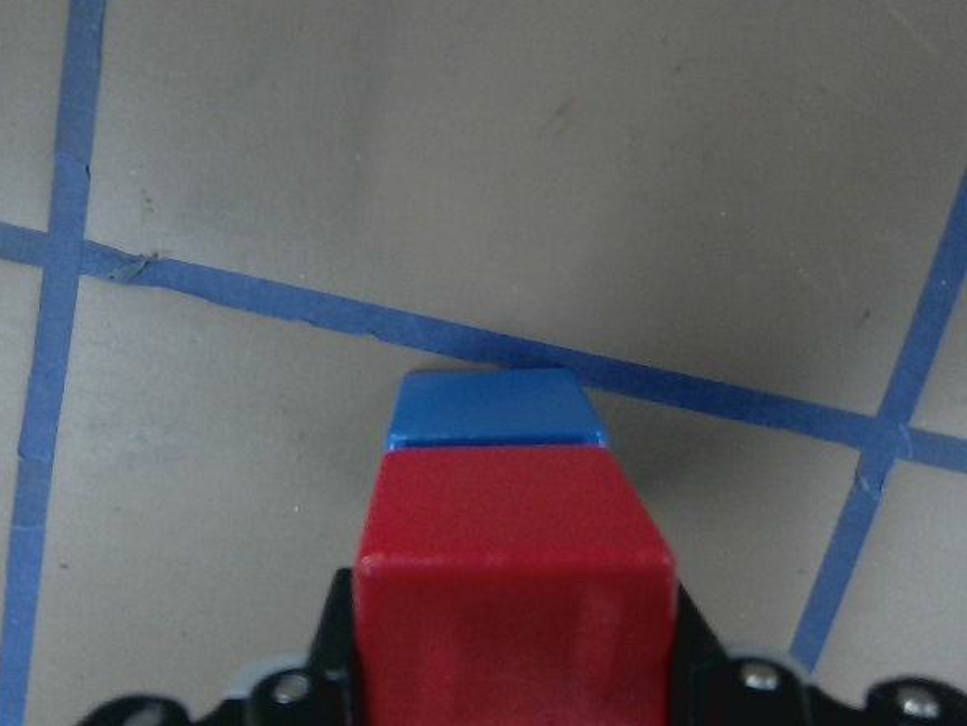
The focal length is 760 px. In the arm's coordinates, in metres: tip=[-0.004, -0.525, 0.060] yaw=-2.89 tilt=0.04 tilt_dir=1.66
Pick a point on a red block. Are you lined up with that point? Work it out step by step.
Red block: at (513, 568)
Spot straight below the gripper: (500, 606)
Error right in the picture ≈ 0.000 m
Error up in the picture ≈ 0.025 m
Picture right, in the arm's axes = (cos(yaw), sin(yaw)) = (cos(-2.89), sin(-2.89)) = (-0.969, -0.249)
Picture up, in the arm's axes = (-sin(yaw), cos(yaw)) = (0.249, -0.969)
Move = error right · picture right + error up · picture up = 0.000 · (-0.969, -0.249) + 0.025 · (0.249, -0.969) = (0.006, -0.024) m
Goal = tip + move = (-0.004, -0.525) + (0.006, -0.024) = (0.002, -0.549) m
Distance to move = √(0.006² + (-0.024)²) = 0.025 m
Lined up (within 0.02 m)? 0.025 ≥ 0.02, so no
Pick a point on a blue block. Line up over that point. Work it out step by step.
Blue block: at (494, 410)
Spot straight below the gripper: (500, 606)
Error right in the picture ≈ 0.001 m
Error up in the picture ≈ 0.036 m
Picture right, in the arm's axes = (cos(yaw), sin(yaw)) = (cos(-2.89), sin(-2.89)) = (-0.969, -0.249)
Picture up, in the arm's axes = (-sin(yaw), cos(yaw)) = (0.249, -0.969)
Move = error right · picture right + error up · picture up = 0.001 · (-0.969, -0.249) + 0.036 · (0.249, -0.969) = (0.008, -0.035) m
Goal = tip + move = (-0.004, -0.525) + (0.008, -0.035) = (0.004, -0.560) m
Distance to move = √(0.008² + (-0.035)²) = 0.036 m
Lined up already (within 0.02 m)? 0.036 ≥ 0.02, so no
